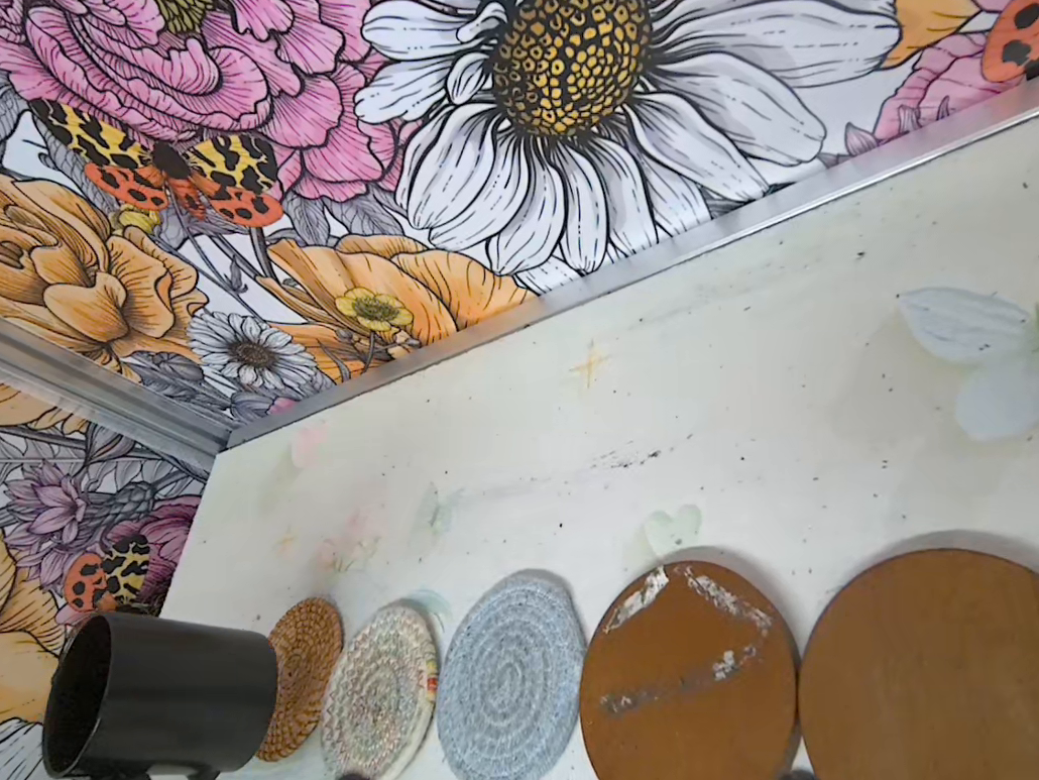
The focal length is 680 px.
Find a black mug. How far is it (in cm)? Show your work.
Location: (163, 691)
Edge pixels: (43, 727), (250, 757)
Span in the image = sqrt((250 - 43)**2 + (757 - 727)**2) = 209 px
True span ~ 11.8 cm
Depth = focal length * true span / span in the image = 680 * 11.8 / 209 = 38.4 cm
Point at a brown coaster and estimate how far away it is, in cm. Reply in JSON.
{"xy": [970, 711], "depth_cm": 23.9}
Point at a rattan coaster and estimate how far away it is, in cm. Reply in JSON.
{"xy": [305, 636], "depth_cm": 51.2}
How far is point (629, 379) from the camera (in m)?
0.423
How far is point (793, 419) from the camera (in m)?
0.343
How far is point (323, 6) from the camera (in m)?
0.363
